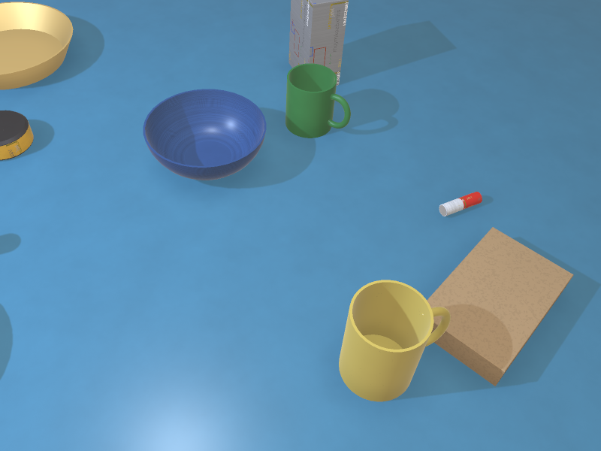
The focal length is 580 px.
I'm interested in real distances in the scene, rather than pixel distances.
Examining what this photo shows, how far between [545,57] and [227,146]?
2.197 feet

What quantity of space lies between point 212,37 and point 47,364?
0.711 m

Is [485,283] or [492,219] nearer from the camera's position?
[485,283]

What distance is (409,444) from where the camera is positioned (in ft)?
2.054

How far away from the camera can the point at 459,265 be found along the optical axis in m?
0.743

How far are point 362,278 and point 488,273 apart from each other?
16.0cm

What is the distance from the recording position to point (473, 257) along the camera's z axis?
753 millimetres

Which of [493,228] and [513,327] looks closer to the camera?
[513,327]

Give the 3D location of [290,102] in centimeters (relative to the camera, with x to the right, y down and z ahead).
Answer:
(-1.6, -19.4, 91.7)

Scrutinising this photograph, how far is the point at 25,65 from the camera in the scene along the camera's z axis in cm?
103.7

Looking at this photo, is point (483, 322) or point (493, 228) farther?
point (493, 228)

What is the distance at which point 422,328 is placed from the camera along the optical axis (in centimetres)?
63.1

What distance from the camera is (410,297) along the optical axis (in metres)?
0.631

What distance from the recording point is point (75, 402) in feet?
2.098

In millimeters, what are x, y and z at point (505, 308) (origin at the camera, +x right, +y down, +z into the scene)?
(249, 100, 703)

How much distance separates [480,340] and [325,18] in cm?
56.2

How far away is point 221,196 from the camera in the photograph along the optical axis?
0.854 metres
